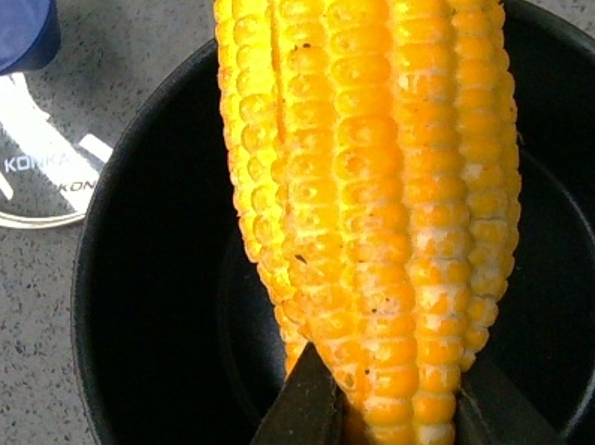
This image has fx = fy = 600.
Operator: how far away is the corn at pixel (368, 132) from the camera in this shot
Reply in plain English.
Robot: 8.0 cm, roughly.
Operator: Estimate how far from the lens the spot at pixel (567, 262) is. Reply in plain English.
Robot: The spot at pixel (567, 262) sits about 20.9 cm away.
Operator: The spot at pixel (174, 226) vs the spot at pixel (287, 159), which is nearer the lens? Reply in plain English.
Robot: The spot at pixel (287, 159), I think.
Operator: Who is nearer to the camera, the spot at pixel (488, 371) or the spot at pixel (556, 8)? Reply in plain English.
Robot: Should be the spot at pixel (488, 371).
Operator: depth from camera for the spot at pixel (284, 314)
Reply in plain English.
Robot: Roughly 9.1 cm from the viewpoint.
